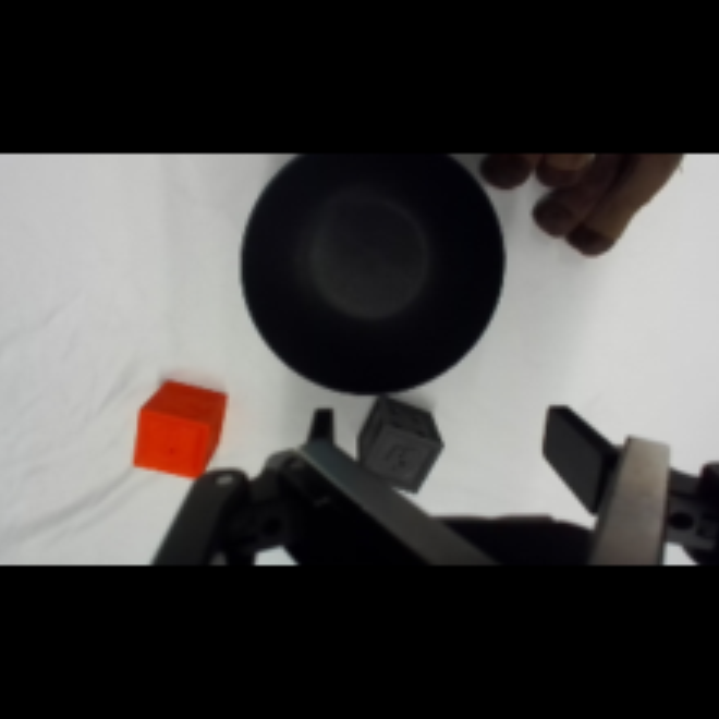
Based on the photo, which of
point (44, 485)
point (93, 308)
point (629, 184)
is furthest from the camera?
point (44, 485)

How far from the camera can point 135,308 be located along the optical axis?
330mm

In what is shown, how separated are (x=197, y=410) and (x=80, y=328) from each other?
122 millimetres

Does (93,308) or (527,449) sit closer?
(93,308)

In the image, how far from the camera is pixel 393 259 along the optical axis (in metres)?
0.32

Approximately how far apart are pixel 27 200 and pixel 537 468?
1.637ft

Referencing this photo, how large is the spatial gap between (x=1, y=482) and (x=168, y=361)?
21.7 cm

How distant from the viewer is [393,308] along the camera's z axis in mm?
335

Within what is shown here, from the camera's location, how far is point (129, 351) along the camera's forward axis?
342 millimetres

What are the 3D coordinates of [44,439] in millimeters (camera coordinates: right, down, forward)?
(-294, 75, 368)

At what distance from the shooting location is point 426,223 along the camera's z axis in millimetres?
311

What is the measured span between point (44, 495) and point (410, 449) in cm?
36.4

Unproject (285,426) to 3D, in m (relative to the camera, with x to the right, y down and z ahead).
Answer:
(-0.070, 0.064, 0.374)

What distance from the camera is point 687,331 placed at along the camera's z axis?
356 millimetres

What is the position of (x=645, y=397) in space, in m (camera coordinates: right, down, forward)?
(0.274, 0.036, 0.377)

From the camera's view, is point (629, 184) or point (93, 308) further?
point (93, 308)

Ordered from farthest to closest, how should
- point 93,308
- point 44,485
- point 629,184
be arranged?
1. point 44,485
2. point 93,308
3. point 629,184

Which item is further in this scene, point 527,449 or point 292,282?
point 527,449

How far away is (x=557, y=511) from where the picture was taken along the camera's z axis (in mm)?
421

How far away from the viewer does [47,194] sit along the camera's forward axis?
29.7cm

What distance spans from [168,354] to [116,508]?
18.3 centimetres

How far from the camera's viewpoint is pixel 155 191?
29.9cm

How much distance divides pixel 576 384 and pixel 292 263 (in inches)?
11.06
